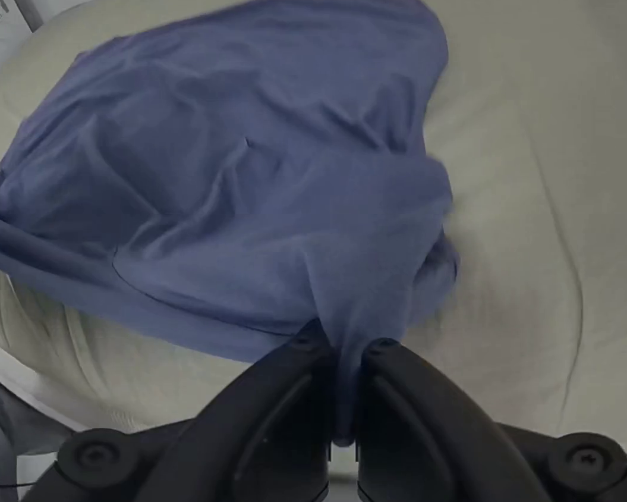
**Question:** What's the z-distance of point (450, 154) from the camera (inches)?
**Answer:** It's about 9.1 inches away.

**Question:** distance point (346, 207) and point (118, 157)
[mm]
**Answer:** I'd say 232 millimetres.

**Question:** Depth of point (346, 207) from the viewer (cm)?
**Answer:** The depth is 20.8 centimetres.

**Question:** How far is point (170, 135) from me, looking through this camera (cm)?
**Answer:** Estimated at 28.8 centimetres.

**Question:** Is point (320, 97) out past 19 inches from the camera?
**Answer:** Nope.

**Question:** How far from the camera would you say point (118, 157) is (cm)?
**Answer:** Approximately 28.7 centimetres.

